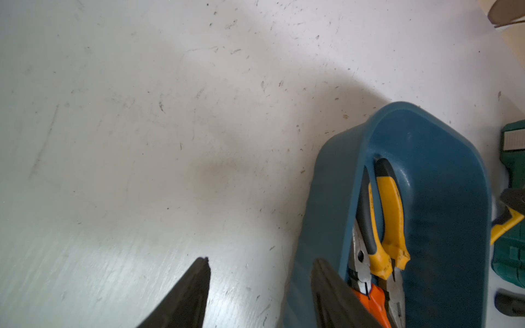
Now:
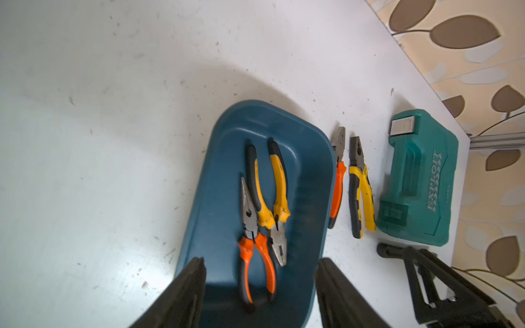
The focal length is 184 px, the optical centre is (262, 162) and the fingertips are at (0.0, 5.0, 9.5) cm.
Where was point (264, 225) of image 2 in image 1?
[380, 274]
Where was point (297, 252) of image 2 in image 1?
[416, 311]
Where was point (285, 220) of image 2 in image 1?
[404, 267]
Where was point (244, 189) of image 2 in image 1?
[354, 224]
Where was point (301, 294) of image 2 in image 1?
out of view
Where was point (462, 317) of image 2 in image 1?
out of view
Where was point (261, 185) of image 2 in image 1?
[375, 218]
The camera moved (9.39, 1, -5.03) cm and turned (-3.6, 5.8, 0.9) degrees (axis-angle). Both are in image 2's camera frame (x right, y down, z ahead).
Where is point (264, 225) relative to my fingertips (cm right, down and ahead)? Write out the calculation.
Match in image 1: (380, 274)
Lens distortion: small
With the camera's turn undone = (380, 274) rotated by (3.6, -5.8, -0.9) degrees = (353, 252)
Shift in x = 353 - 264 = 89 px
Pixels from centre = 353 - 262 = 91 px
Depth = (focal length * move right - pixels from centre * move ahead) / shift = (184 * 9.39 - 91 * (-5.03)) / 89 = (1727.76 - (-457.73)) / 89 = 2185.49 / 89 = 24.6 cm
Right of the camera ≈ 0.3 cm
Down from the camera ≈ 7.9 cm
Offset = (right, down, depth) - fingertips = (0.3, 7.9, 24.6) - (0.0, 5.0, 9.5) = (0.3, 2.9, 15.1) cm
Between the fingers? no
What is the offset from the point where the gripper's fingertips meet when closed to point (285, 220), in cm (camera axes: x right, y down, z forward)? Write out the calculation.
Match in image 1: (404, 267)
Lens distortion: small
With the camera's turn undone = (404, 267) rotated by (3.6, -5.8, -0.9) degrees = (374, 244)
Shift in x = 374 - 285 = 89 px
Pixels from centre = 374 - 262 = 112 px
Depth = (focal length * move right - pixels from centre * move ahead) / shift = (184 * 9.39 - 112 * (-5.03)) / 89 = (1727.76 - (-563.36)) / 89 = 2291.12 / 89 = 25.7 cm
Right of the camera ≈ 3.3 cm
Down from the camera ≈ 7.6 cm
Offset = (right, down, depth) - fingertips = (3.3, 7.6, 25.7) - (0.0, 5.0, 9.5) = (3.3, 2.6, 16.2) cm
Between the fingers? no
